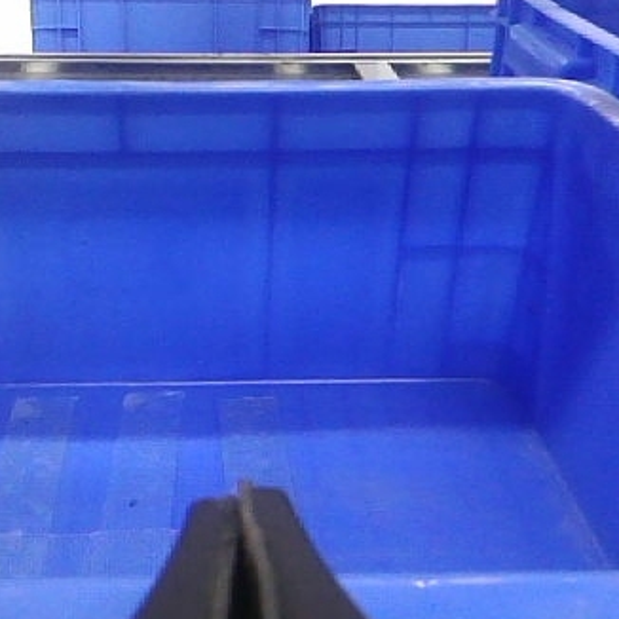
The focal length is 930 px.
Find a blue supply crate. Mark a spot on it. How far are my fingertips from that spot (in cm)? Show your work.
Where the fingertips would meet: pixel (246, 565), depth ~ 11.7 cm
Blue supply crate: pixel (86, 12), depth ~ 145.8 cm
Forward = object depth - fingertip depth = 145.8 - 11.7 = 134.1 cm
Right of the fingertips ~ -21.4 cm
Down from the fingertips ~ -49.3 cm
Total distance = sqrt(forward**2 + right**2 + down**2) = sqrt(134.1**2 + (-21.4)**2 + (-49.3)**2) = 144.5 cm
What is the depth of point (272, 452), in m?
0.444
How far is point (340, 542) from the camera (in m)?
0.391
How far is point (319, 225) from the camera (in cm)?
45.2
